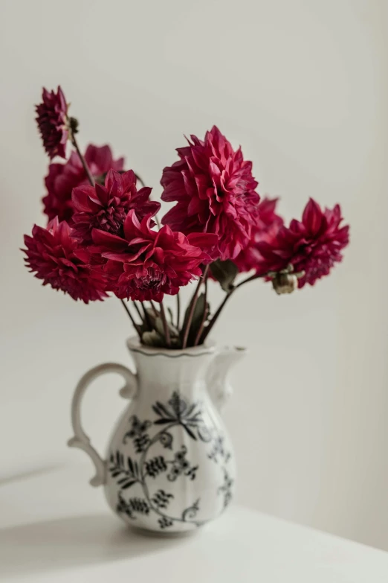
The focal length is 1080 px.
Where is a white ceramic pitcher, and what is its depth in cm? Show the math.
Location: (166, 438)
Edge pixels: (159, 531), (174, 351)
Size in pixels = sqrt((174 - 159)^2 + (531 - 351)^2) = 181 px
Actual size: about 16.4 cm
Depth = focal length * actual size / size in pixels = 1080 * 16.4 / 181 = 97.9 cm
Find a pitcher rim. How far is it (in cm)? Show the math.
Location: (169, 351)
Edge pixels: (128, 347), (214, 351)
Size in pixels = sqrt((214 - 128)^2 + (351 - 347)^2) = 86 px
Actual size: about 7.8 cm
Depth = focal length * actual size / size in pixels = 1080 * 7.8 / 86 = 98.0 cm
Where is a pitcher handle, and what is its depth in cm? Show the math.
Location: (76, 413)
Edge pixels: (91, 485), (109, 362)
Size in pixels = sqrt((109 - 91)^2 + (485 - 362)^2) = 124 px
Actual size: about 11.5 cm
Depth = focal length * actual size / size in pixels = 1080 * 11.5 / 124 = 100.2 cm
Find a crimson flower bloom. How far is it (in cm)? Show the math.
Location: (212, 193)
Edge pixels: (192, 136), (235, 257)
Size in pixels = sqrt((235 - 192)^2 + (257 - 136)^2) = 128 px
Actual size: about 10.1 cm
Depth = focal length * actual size / size in pixels = 1080 * 10.1 / 128 = 85.2 cm
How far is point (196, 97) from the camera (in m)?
1.211
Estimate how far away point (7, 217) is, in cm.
107.9
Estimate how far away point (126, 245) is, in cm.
81.9
